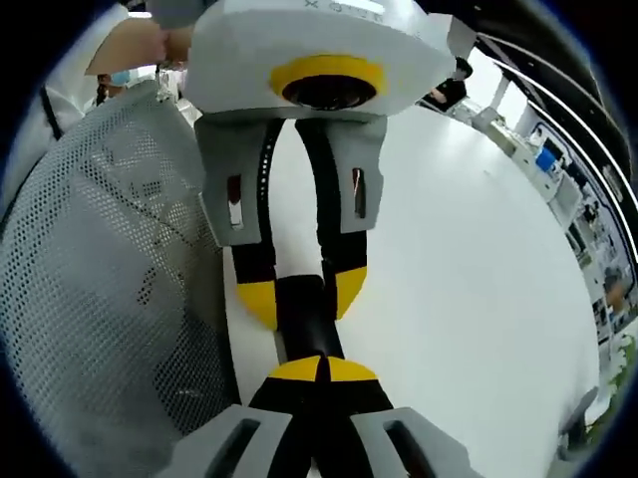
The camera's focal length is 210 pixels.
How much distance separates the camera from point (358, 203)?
11.1 cm.
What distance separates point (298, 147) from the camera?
27.6 cm.
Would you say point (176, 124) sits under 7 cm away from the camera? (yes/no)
No.
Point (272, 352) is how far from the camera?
13.7 cm.
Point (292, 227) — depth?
19.7 cm.
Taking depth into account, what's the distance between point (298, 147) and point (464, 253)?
26.6 cm.
